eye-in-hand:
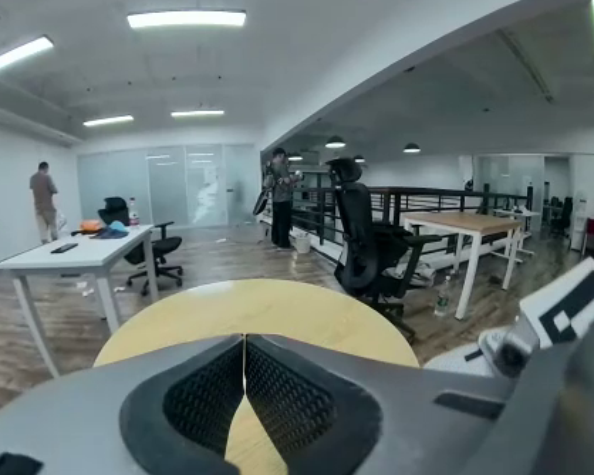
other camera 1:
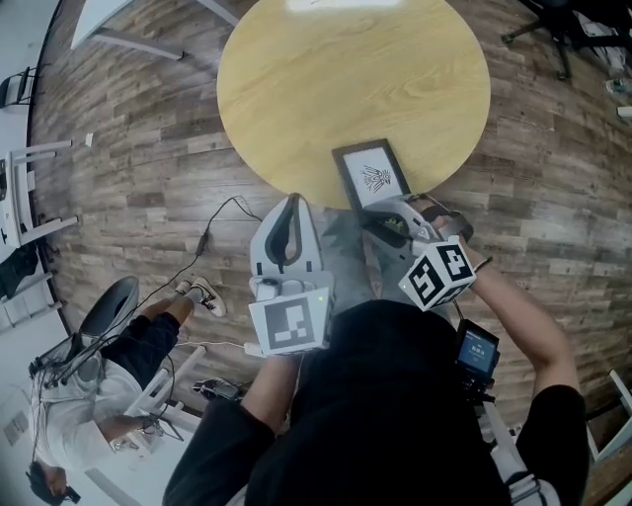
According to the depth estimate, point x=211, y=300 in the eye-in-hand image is 0.54 m from the camera.
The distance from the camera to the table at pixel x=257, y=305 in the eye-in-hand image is 0.54 m.
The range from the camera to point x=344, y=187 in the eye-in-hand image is 1.32 m.
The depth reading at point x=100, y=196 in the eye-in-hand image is 4.19 m.
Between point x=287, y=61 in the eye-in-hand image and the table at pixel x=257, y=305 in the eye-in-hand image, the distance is 4.71 m.
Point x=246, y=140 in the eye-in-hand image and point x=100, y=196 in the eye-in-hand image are 4.45 m apart.
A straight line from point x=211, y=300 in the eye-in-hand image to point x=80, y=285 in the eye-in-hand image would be 2.63 m long.
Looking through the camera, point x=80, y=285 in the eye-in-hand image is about 1.72 m away.
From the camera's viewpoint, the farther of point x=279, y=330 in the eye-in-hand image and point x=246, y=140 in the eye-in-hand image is point x=246, y=140 in the eye-in-hand image.
